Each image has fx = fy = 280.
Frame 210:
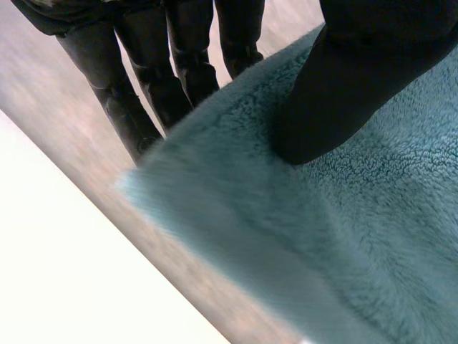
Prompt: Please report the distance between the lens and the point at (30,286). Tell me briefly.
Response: About 479 mm.

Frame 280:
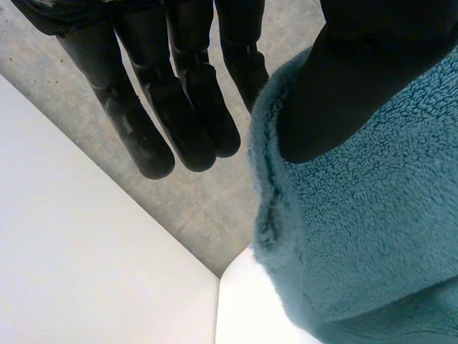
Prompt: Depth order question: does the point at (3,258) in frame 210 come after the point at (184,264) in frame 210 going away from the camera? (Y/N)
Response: N

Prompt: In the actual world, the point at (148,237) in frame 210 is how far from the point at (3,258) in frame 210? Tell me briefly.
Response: Estimated: 275 mm.

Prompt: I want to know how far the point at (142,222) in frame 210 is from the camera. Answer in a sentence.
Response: I'd say 676 mm.

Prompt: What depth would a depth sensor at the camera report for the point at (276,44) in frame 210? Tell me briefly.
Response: About 675 mm.

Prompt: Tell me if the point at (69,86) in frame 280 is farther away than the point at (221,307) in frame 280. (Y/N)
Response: Y

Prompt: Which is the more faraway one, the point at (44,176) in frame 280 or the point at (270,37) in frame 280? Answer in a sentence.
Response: The point at (270,37) in frame 280 is further away.

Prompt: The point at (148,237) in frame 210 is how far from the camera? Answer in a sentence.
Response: The depth is 675 mm.

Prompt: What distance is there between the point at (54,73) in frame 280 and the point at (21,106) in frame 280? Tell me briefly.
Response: Best guess: 95 mm.

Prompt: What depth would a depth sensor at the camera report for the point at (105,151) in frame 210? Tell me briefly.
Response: Maybe 678 mm.

